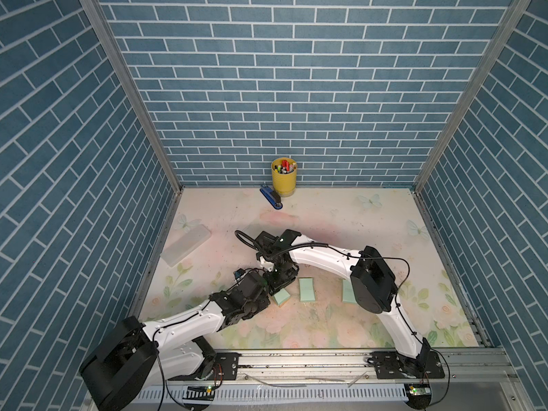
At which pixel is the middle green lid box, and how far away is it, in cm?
(307, 286), 89.2 cm
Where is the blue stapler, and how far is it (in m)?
(270, 195), 1.150 m
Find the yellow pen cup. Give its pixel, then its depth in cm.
(285, 185), 114.5 cm
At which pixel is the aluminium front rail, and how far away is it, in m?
(266, 381), 0.732 m
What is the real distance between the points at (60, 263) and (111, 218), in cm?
20.8
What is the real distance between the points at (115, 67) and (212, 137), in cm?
37.4
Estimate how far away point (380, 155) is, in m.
1.133
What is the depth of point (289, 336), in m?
0.811
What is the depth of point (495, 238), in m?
0.810
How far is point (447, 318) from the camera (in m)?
0.857
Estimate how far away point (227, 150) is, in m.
1.109
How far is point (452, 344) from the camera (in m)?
0.803
